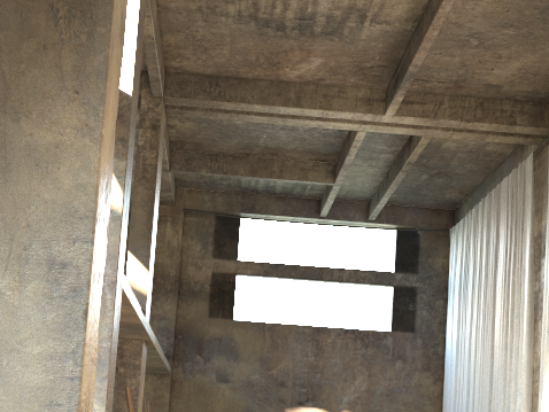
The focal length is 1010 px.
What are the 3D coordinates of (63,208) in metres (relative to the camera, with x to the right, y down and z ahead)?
(-1.22, 0.02, 5.88)

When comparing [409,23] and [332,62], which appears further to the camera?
[332,62]

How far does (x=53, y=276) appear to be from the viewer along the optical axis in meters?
5.78

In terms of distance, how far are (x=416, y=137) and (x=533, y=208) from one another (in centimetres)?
309

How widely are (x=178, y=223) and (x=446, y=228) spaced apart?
790 cm

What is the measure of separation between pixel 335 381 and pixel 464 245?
17.9ft

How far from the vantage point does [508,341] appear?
73.8 feet

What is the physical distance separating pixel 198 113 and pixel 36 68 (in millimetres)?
15736

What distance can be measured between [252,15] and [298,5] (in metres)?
0.94

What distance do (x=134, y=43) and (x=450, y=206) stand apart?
18019 mm

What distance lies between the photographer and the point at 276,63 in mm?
20316

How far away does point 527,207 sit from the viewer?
878 inches

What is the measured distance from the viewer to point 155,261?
2939cm

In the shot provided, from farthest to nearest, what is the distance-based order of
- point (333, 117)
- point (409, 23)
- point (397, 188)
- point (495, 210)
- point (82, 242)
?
point (397, 188) → point (495, 210) → point (333, 117) → point (409, 23) → point (82, 242)

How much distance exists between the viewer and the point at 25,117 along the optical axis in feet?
19.7

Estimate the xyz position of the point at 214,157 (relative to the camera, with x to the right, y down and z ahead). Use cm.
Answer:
(-155, -120, 2635)

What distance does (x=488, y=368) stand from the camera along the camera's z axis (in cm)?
2388

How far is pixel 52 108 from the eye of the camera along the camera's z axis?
6016 millimetres

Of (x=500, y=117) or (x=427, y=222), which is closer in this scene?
(x=500, y=117)

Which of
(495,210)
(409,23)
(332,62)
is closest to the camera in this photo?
(409,23)

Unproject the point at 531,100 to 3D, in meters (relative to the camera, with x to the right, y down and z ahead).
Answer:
(5.27, -2.12, 21.33)

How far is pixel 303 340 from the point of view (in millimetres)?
29428

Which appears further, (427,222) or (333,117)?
(427,222)
